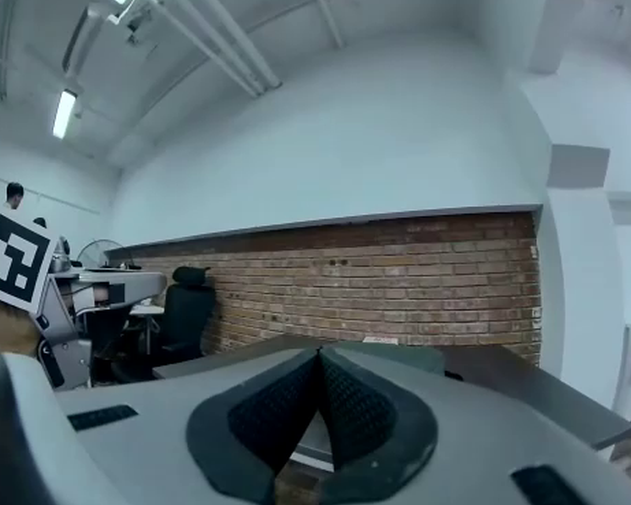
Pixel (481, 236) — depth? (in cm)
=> 88.1 centimeters
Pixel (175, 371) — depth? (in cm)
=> 52.9 centimeters
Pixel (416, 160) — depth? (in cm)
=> 95.7 centimeters
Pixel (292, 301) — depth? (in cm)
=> 125.1 centimeters
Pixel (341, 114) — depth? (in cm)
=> 120.6 centimeters
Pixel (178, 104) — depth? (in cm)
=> 199.6 centimeters
